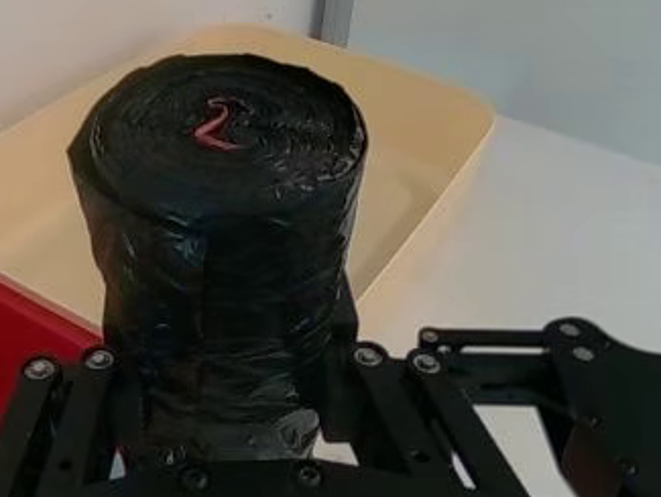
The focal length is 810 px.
What's the camera's distance to point (330, 408)? 0.157 metres.
Tell me how far into the scene point (350, 166) sits, measured from the camera. 0.125 metres.
Need depth of point (153, 243) from the camera. 0.120 metres.
Point (308, 53) and point (338, 161): which is further from the camera? Point (308, 53).
Give me the range from the camera to point (45, 345). 0.368 metres.
At what distance from the camera does point (297, 37) appear? 0.655 metres.
